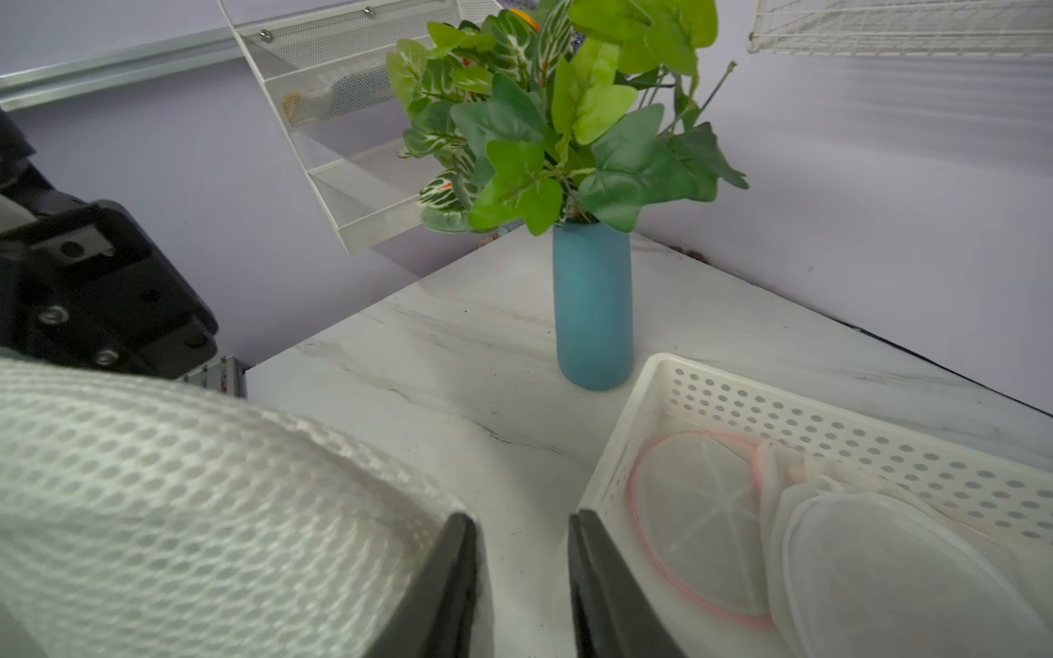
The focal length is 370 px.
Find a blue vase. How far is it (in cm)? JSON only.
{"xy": [590, 248], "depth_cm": 35.2}
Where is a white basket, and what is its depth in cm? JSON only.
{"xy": [927, 462], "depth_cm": 30.2}
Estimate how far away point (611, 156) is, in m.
0.217
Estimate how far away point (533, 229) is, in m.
0.222
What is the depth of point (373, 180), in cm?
62.4
